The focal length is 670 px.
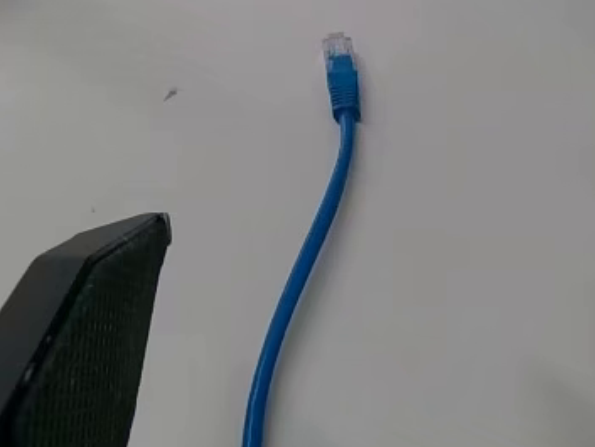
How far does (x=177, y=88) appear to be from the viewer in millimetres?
233

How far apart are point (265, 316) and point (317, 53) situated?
11.4cm

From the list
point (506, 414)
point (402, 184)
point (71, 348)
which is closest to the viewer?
point (71, 348)

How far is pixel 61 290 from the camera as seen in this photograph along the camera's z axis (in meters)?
0.07

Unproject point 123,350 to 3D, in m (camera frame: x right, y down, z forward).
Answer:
(-0.022, 0.016, 0.086)

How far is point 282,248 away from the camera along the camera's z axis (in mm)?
188

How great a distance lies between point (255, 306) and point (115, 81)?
10.8 centimetres

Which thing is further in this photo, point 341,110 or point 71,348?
point 341,110

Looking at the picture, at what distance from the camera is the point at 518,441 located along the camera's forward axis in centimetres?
14.7

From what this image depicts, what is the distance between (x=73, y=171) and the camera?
210mm

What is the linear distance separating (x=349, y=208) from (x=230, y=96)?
0.210 feet

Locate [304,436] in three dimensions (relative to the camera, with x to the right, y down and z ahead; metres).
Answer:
(0.002, 0.048, 0.154)

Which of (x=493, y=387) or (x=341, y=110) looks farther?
(x=341, y=110)

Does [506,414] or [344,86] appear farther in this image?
[344,86]

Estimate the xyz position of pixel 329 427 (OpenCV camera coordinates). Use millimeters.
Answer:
(7, 46, 155)

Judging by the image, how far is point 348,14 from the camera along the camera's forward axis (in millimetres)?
264

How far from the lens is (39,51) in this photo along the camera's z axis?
0.25m

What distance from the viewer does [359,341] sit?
0.17 metres

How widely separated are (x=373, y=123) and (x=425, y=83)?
0.03 m

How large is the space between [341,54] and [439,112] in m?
0.04

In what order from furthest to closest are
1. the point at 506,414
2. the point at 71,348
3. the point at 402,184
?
the point at 402,184, the point at 506,414, the point at 71,348

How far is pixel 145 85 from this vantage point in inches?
9.26

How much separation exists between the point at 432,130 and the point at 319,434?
10.9 centimetres
